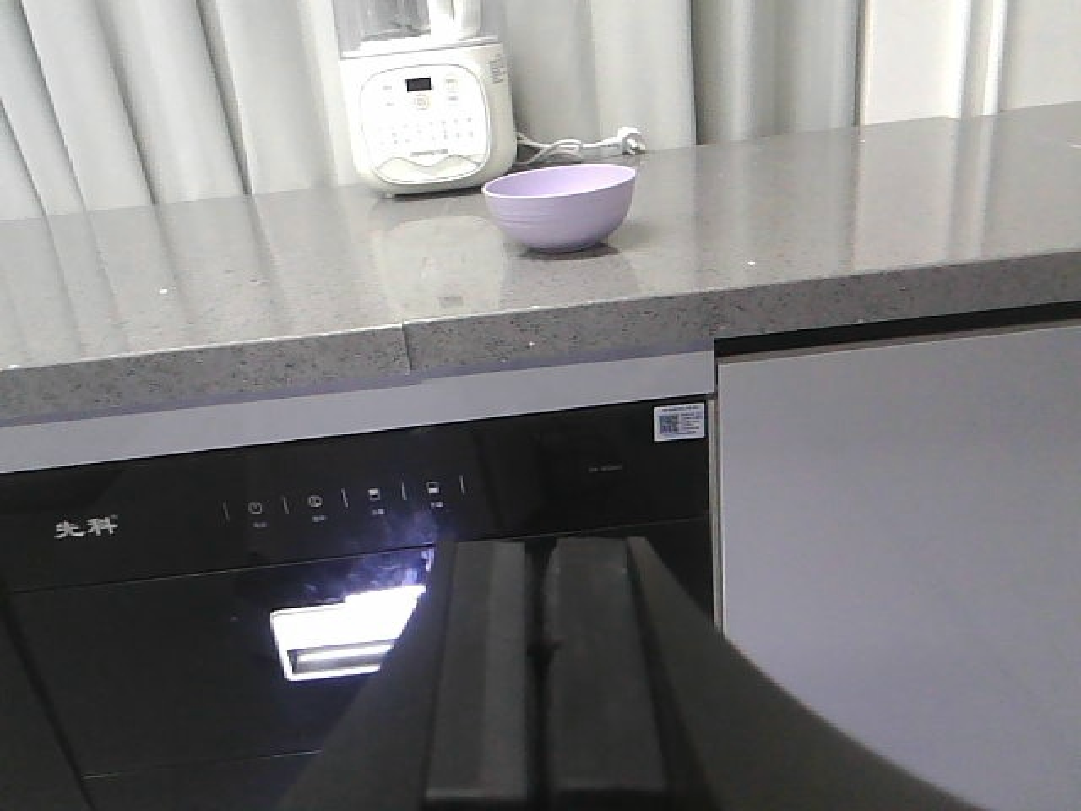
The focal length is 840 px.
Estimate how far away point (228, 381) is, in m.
0.617
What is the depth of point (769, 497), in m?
0.678
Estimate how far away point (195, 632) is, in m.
0.723
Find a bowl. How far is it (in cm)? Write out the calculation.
Pixel: (558, 210)
Edge pixels: (488, 207), (629, 207)
Size in pixels = 629 - 488 = 141 px
Actual size: about 11.8 cm
Distance = focal length * actual size / size in pixels = 840 * 11.8 / 141 = 70.3 cm
